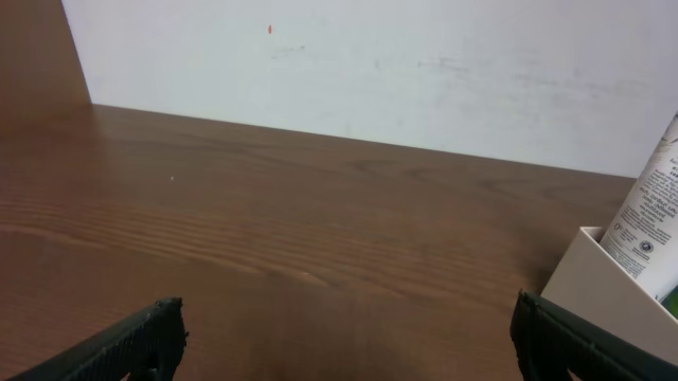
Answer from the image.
fingertips to the tube @ <655, 216> (centimeters):
25.0
